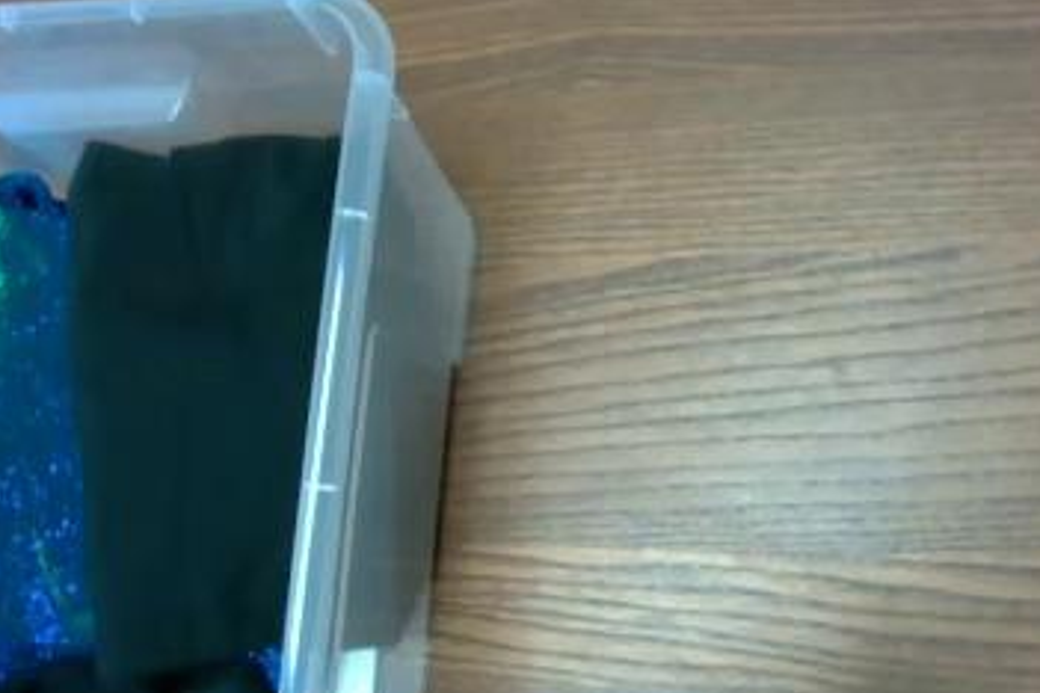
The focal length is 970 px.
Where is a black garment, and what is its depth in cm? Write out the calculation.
Pixel: (200, 223)
Edges: (202, 147), (214, 660)
Span in the image = √((214 - 202)² + (660 - 147)²) = 513 px
Actual span ≈ 19.5 cm
Depth = focal length × actual span / span in the image = 970 × 19.5 / 513 = 36.9 cm
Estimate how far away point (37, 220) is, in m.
0.42
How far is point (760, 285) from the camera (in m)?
0.39
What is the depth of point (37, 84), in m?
0.35
